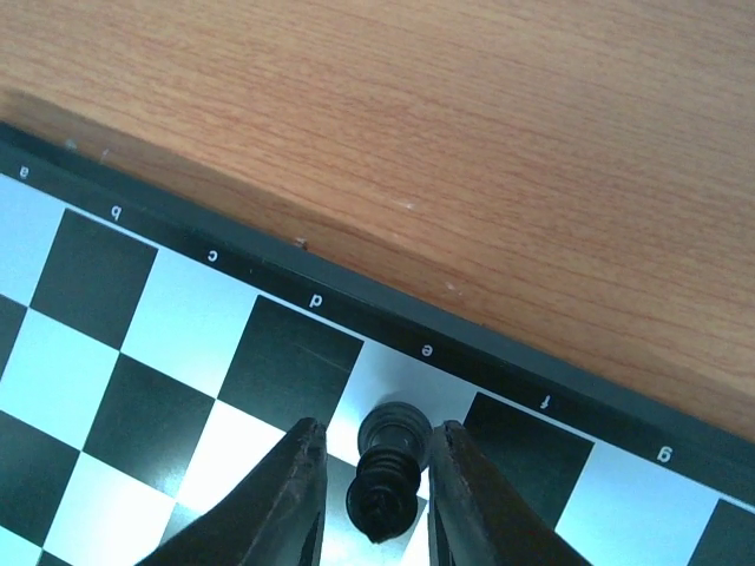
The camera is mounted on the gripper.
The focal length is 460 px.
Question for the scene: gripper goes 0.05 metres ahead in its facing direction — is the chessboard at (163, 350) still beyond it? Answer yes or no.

no

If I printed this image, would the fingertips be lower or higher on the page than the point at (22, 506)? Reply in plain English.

In the image, the fingertips appear higher than the point at (22, 506).

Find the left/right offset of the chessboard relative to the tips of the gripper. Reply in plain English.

Probably 0.06 metres left.

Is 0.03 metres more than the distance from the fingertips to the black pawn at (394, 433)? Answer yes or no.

yes

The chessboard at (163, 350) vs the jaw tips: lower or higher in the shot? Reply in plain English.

The chessboard at (163, 350) is higher in the shot.

